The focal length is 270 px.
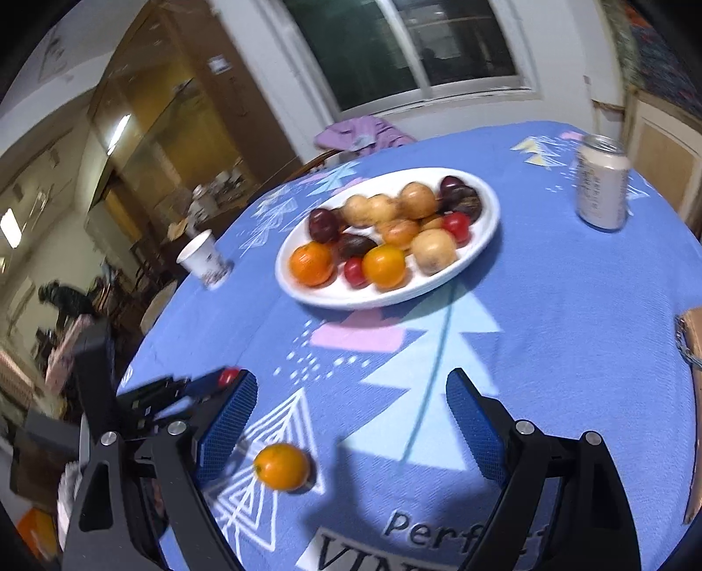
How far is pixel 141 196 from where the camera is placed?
145.9cm

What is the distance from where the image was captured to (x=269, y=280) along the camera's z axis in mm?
365

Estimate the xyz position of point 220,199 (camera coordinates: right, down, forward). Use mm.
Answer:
(-783, -594, 1386)

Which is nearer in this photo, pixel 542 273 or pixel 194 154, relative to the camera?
pixel 542 273

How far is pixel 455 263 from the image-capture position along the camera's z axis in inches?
7.61

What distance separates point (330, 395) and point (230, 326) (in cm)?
19.5

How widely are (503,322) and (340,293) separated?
6.11 inches

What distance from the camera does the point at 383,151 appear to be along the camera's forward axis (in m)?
0.543

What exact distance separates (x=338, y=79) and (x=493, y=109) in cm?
84.4

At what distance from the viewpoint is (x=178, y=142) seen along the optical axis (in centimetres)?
114.0

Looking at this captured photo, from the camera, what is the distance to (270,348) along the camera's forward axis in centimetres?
26.9

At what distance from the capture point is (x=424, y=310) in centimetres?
22.3

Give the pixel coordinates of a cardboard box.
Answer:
(693,342)

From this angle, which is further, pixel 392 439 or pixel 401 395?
pixel 401 395

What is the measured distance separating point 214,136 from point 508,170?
1310mm

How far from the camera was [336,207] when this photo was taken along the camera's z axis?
0.361m

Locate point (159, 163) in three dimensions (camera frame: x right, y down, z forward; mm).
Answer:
(-1248, -882, 1250)

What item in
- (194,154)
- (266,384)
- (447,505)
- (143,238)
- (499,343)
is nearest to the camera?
(447,505)
